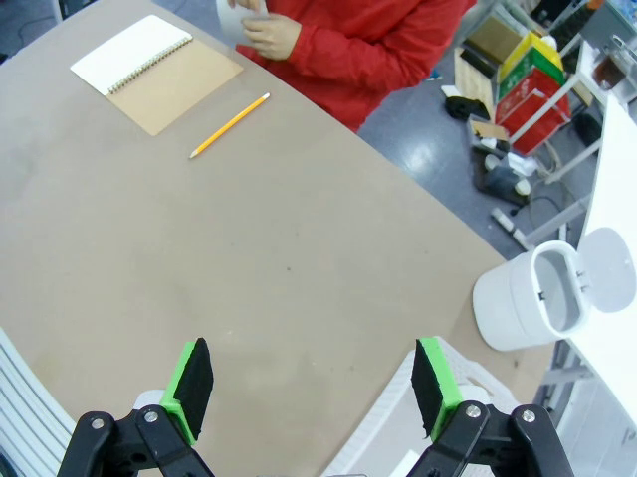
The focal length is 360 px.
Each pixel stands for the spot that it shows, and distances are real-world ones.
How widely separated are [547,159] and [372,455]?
2434mm

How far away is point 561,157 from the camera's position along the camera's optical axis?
2163mm

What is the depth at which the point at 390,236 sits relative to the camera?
52.8 cm

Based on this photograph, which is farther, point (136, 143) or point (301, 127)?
point (301, 127)

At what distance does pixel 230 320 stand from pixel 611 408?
167.6cm

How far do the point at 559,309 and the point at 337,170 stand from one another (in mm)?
411

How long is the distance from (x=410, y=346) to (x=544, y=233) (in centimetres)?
157.0

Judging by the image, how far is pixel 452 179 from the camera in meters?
1.789

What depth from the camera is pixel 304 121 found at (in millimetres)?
565

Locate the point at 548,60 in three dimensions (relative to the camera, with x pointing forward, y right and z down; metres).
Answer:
(1.772, 1.491, -1.217)

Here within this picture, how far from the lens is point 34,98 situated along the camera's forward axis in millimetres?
466

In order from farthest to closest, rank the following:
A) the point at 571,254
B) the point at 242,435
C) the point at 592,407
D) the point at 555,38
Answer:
the point at 555,38 → the point at 592,407 → the point at 571,254 → the point at 242,435

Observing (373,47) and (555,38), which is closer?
(373,47)

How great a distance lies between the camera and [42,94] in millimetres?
473

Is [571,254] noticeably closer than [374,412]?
No

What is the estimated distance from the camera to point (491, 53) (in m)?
2.272

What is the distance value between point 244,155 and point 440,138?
1.639 m

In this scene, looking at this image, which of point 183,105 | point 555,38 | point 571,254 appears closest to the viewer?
point 571,254

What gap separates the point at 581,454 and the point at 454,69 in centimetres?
243.8

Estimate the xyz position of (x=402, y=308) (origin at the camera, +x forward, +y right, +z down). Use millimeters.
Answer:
(492, 117, 86)

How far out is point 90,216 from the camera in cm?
43.1

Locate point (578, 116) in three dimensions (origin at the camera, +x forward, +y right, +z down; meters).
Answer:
(2.373, 2.225, -1.121)

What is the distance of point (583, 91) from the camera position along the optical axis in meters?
2.002
